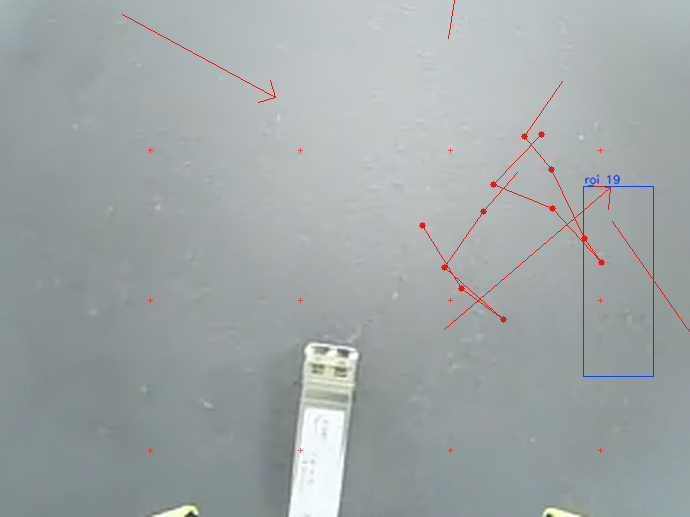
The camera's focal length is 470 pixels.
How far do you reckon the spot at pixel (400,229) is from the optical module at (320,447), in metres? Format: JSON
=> {"answer_m": 0.066}
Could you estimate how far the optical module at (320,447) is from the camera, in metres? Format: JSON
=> {"answer_m": 0.118}
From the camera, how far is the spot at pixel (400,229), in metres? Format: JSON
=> {"answer_m": 0.137}
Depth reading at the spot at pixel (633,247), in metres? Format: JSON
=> {"answer_m": 0.135}
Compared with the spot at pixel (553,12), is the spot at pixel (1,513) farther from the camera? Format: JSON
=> {"answer": false}
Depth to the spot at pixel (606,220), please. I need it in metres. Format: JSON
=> {"answer_m": 0.137}
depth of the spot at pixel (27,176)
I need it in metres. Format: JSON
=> {"answer_m": 0.147}
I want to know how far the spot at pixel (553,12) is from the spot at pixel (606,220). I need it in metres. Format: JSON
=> {"answer_m": 0.090}
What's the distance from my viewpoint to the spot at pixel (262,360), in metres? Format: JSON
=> {"answer_m": 0.130}
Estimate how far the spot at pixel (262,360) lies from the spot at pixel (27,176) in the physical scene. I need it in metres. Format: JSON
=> {"answer_m": 0.117}
